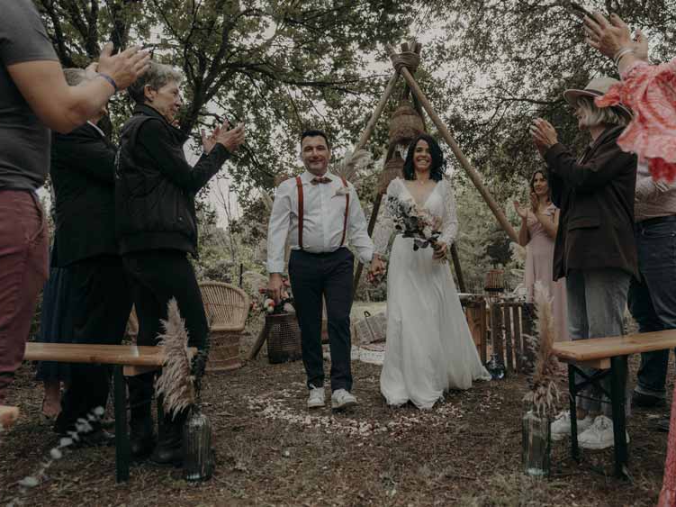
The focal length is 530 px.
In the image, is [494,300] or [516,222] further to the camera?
[516,222]

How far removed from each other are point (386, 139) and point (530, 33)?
297cm

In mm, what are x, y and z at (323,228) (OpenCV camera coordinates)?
(-110, -199, 4167)

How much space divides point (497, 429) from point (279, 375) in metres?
2.68

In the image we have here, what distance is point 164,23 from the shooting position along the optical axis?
7204 mm

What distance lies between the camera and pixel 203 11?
670 cm

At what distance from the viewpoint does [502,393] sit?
4.52 metres

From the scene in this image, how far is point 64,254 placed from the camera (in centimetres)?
320

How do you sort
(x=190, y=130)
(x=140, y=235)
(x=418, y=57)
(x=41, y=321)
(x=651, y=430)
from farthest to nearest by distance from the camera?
(x=190, y=130) → (x=418, y=57) → (x=41, y=321) → (x=651, y=430) → (x=140, y=235)

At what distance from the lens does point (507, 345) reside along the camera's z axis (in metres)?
5.36

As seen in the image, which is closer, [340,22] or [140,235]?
[140,235]

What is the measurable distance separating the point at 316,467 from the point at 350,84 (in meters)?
7.19

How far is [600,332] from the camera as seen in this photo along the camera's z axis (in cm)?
294

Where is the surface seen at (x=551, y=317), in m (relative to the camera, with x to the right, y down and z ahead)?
(1.03, 0.31, 2.50)

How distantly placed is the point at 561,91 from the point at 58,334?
7954mm

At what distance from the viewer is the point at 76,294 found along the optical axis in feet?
10.7

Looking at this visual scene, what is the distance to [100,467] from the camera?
3.03 m

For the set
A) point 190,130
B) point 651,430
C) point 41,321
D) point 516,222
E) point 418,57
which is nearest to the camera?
point 651,430

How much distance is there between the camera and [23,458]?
10.7ft

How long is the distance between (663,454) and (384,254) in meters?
2.69

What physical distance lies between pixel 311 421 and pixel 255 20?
18.0 feet

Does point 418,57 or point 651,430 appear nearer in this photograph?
point 651,430

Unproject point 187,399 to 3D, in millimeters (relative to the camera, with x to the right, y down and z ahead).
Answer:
(-752, 733, 2690)
